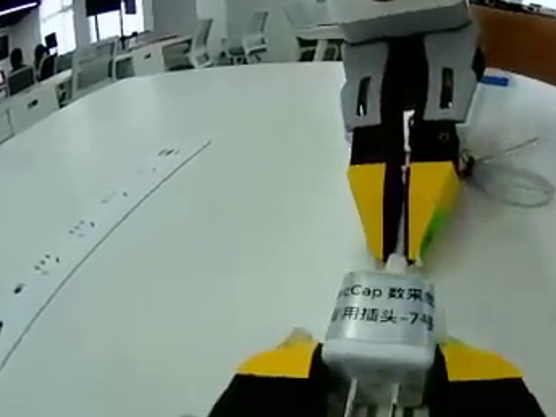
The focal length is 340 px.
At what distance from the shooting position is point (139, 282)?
7.61 inches

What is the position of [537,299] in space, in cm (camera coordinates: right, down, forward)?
(12.5, 5.0, 13.0)

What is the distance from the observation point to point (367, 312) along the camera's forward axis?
0.107 m

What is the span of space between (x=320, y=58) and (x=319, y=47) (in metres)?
0.088

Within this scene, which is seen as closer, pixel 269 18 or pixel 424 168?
pixel 424 168

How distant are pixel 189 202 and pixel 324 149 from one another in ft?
0.429

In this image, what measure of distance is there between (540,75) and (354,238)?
0.252 metres

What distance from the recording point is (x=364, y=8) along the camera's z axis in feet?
0.520

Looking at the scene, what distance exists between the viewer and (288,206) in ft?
0.783

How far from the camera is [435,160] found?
0.154m

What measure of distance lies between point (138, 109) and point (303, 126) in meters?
0.345

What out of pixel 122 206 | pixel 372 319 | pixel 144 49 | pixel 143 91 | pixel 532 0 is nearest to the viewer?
pixel 372 319

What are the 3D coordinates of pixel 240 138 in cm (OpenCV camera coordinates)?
(-4.2, -7.3, 35.8)

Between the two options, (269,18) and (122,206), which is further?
(269,18)

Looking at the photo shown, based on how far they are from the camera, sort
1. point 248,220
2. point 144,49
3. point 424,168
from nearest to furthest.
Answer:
point 424,168
point 248,220
point 144,49

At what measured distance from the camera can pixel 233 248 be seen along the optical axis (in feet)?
0.684

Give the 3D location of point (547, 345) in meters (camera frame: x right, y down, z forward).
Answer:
(0.114, 0.066, 0.108)

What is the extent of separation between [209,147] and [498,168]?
0.913 ft

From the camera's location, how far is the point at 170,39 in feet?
10.251

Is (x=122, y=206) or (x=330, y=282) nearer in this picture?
(x=330, y=282)

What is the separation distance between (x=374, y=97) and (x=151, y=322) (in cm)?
17.5

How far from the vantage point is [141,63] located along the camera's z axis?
2.542 metres

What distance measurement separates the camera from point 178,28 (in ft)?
12.001
